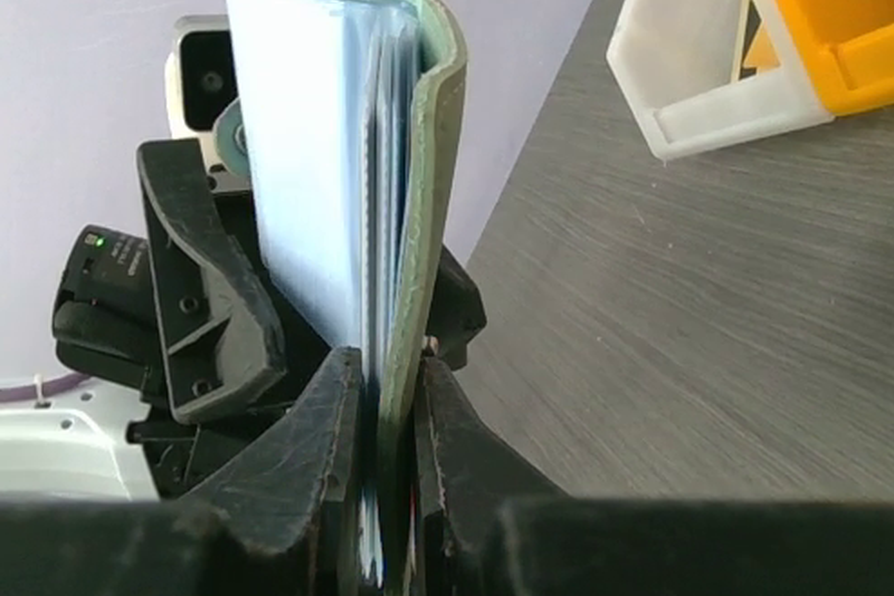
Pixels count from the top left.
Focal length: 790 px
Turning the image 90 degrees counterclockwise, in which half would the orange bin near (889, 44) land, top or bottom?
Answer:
Top
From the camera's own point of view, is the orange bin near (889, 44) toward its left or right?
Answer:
Right
